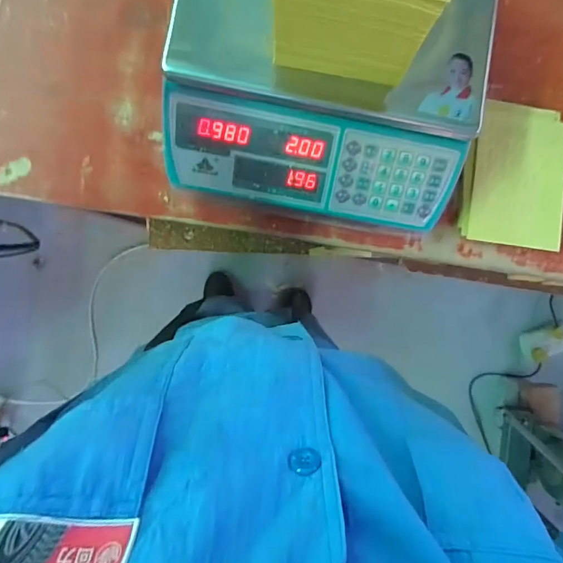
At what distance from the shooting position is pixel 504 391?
127.8 centimetres

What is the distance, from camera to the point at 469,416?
1.307 metres

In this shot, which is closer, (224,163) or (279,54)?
(279,54)

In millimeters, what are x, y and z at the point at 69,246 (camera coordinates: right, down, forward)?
(-611, -112, 1215)

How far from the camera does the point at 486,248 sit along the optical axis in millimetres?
434

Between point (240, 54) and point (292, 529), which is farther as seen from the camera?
point (240, 54)

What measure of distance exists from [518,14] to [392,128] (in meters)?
0.275

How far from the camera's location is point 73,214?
1.170m

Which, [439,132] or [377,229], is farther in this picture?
[377,229]

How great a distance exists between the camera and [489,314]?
125.2cm

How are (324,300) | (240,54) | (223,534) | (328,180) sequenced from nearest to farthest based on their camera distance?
(223,534), (240,54), (328,180), (324,300)

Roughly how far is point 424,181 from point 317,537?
32.0cm

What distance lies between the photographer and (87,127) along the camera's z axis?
0.437 meters

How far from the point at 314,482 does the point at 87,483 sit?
0.101 m

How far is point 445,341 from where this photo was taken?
1.306 meters

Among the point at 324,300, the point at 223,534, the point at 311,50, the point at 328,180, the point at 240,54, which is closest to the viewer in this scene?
the point at 223,534

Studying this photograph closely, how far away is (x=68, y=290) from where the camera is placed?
4.101ft

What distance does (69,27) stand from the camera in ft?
1.405

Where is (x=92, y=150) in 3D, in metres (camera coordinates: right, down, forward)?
(-0.202, -0.147, 0.437)

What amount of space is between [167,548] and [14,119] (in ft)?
1.495

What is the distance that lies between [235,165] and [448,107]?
0.701 feet

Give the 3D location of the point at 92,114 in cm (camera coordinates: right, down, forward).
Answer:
(-20.4, -18.6, 43.6)

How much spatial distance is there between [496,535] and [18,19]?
2.033 ft
